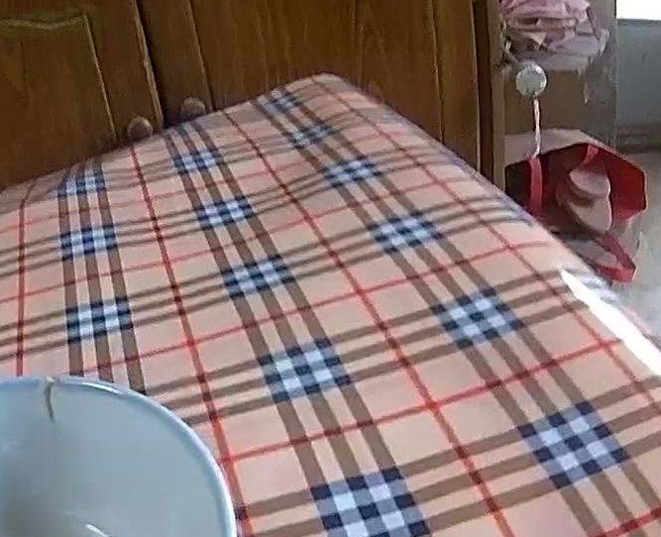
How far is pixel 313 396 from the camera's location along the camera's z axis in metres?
0.35

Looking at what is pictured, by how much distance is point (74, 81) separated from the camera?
2.361 ft

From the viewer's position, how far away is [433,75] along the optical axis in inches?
32.66

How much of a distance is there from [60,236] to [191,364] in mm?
196

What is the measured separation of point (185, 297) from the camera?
44.0cm

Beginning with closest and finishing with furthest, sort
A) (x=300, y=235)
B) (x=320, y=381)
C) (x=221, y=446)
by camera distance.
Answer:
(x=221, y=446) < (x=320, y=381) < (x=300, y=235)

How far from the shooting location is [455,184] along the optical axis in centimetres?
51.9

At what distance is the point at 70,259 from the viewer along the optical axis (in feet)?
1.61

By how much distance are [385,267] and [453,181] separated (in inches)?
4.60

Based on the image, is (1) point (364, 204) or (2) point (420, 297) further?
(1) point (364, 204)

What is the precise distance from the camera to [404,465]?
0.31 metres

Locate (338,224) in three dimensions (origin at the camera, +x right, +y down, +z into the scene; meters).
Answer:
(0.006, -0.029, 0.490)

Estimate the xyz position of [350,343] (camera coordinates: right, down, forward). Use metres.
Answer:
(0.010, 0.038, 0.385)

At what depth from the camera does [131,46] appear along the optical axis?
2.367 ft

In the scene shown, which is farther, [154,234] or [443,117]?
[443,117]

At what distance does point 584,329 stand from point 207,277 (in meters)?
0.23

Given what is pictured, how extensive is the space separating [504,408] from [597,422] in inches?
1.75

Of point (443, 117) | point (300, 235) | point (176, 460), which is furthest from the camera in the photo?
point (443, 117)

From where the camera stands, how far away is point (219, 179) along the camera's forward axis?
57.8 centimetres

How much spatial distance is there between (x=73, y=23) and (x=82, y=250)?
31.9cm

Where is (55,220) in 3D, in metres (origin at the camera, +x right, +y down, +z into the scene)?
(-0.204, -0.042, 0.536)

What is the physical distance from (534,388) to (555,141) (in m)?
0.88

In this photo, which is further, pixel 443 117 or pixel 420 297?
pixel 443 117
